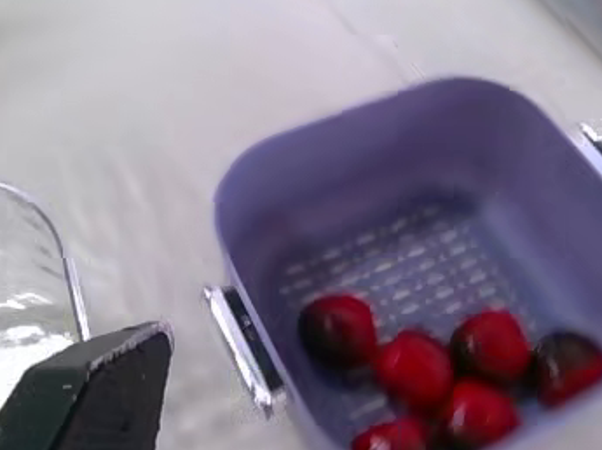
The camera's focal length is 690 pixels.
Depth-wise, the cherries or the colander: which comes first?
Answer:
the cherries
Could a parallel gripper set to 2 inches close around the cherries? True or false?
Answer:
true
